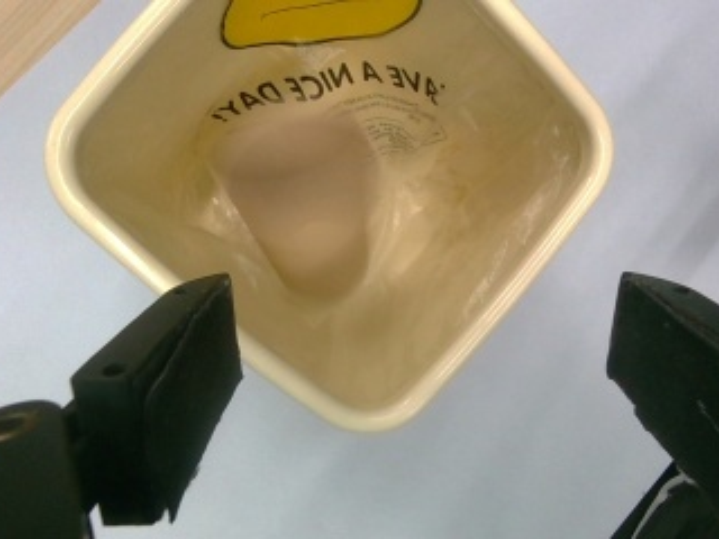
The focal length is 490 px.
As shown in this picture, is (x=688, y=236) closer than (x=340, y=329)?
No

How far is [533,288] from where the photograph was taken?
336 mm

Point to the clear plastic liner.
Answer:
[428,241]

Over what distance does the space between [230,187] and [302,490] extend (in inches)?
7.86

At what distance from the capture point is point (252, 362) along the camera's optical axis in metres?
0.17

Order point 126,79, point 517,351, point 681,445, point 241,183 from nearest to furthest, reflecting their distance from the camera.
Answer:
point 681,445 → point 126,79 → point 241,183 → point 517,351

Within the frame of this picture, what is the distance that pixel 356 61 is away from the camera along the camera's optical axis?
0.25m

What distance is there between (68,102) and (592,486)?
15.44 inches

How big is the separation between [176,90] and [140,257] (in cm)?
8.4

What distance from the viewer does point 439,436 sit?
0.33 m

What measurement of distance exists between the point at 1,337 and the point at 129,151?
0.562ft

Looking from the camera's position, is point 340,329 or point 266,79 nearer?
point 266,79

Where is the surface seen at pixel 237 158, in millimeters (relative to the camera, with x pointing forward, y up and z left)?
(280, 63, 69)

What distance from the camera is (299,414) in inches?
12.49

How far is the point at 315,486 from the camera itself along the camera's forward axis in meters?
0.32

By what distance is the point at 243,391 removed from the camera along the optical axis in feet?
1.02

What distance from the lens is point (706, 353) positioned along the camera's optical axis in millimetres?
67

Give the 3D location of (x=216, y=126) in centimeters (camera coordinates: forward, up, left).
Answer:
(26.0, 7.6, 7.5)
